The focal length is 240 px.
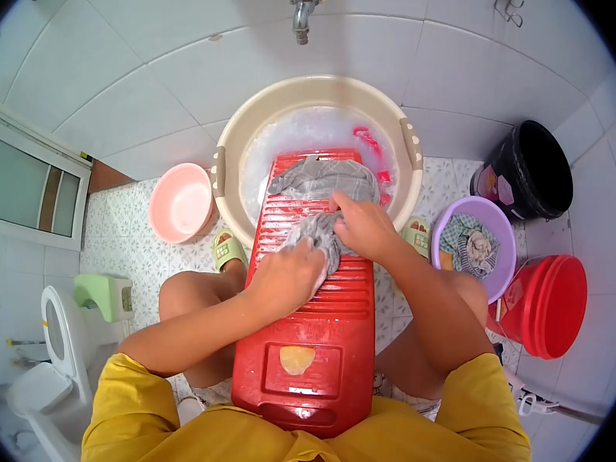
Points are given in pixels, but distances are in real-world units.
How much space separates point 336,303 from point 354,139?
0.372 metres

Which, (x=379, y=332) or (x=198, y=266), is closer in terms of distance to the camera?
(x=379, y=332)

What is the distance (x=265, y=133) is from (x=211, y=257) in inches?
22.03

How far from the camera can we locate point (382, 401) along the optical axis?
306 mm

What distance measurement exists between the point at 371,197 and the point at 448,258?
1.756 ft

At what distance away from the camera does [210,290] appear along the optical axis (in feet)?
1.333

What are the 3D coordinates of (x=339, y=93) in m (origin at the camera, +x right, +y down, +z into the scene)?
(0.077, -0.323, 0.488)

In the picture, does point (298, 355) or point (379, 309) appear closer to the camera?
point (298, 355)

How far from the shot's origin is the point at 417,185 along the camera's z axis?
0.396 metres

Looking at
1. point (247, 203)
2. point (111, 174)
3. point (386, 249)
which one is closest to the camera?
point (386, 249)

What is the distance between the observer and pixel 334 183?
430 mm

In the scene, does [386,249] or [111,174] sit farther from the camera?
[111,174]

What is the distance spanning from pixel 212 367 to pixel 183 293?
16.3 cm

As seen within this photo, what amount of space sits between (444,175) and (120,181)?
5.376ft

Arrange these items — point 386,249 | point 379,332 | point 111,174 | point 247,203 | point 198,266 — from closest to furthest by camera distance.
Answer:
point 386,249, point 247,203, point 379,332, point 198,266, point 111,174

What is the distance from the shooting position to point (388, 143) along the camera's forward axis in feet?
1.612

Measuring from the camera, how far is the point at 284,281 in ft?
0.903

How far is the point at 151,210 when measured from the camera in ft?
2.795

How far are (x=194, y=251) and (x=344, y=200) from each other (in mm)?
777

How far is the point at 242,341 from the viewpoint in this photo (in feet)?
1.007

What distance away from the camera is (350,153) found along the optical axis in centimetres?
50.3

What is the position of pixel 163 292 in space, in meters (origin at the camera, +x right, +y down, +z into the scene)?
(-0.266, 0.115, 0.367)

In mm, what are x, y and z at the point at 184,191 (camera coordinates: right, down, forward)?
(-508, -167, 876)
